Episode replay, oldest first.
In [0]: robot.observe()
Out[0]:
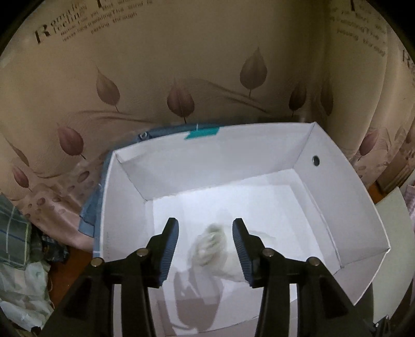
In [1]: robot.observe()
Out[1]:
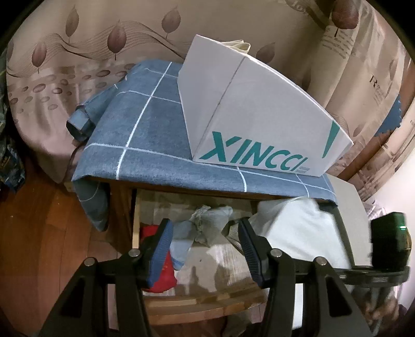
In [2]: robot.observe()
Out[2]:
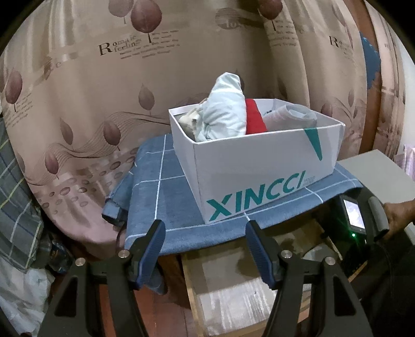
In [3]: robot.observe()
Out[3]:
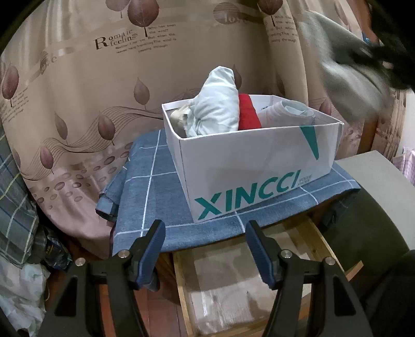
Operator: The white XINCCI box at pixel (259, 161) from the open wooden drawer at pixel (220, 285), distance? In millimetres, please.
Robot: 307 millimetres
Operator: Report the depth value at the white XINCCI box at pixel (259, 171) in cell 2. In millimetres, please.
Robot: 179 millimetres
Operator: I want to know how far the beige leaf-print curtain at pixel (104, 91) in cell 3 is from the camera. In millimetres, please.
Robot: 355 millimetres
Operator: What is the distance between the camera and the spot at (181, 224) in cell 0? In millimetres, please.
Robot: 224 millimetres
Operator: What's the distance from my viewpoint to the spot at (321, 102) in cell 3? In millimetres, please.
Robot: 388 millimetres
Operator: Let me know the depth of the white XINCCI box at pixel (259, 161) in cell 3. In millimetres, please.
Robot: 168 millimetres
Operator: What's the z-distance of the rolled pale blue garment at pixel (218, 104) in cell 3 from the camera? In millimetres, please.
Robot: 173 millimetres
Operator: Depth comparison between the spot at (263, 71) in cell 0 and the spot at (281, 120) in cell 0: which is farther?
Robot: the spot at (281, 120) in cell 0
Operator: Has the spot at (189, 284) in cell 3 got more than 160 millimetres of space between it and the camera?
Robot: yes
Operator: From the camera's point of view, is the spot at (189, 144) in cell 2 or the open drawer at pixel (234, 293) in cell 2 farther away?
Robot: the open drawer at pixel (234, 293) in cell 2
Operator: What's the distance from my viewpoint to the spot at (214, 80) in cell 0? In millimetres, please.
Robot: 260 millimetres
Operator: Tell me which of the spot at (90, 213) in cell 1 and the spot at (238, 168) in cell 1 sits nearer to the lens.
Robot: the spot at (238, 168) in cell 1
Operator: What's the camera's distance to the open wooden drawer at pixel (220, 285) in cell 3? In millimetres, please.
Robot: 309 millimetres
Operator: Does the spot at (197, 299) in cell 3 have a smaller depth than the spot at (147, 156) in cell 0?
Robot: no
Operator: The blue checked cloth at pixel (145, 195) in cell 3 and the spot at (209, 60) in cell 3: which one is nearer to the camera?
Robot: the blue checked cloth at pixel (145, 195) in cell 3
